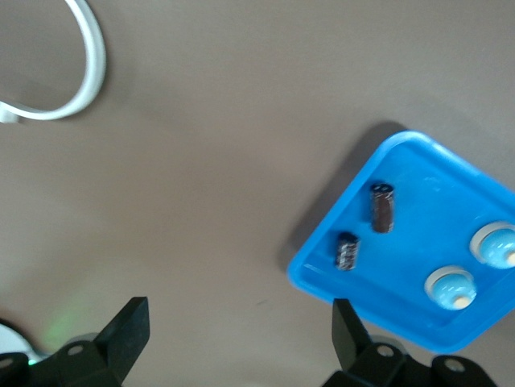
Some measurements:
### Euclidean distance to the gripper's fingertips: which is smaller, that of the electrolytic capacitor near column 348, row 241 or that of the white hook? Name the object.
electrolytic capacitor

### Going by the image alone, is the blue tray near column 446, row 199 on the right or the left of the electrolytic capacitor?
right

### From the blue tray near column 446, row 199, is the white hook down or up in the frame?
up

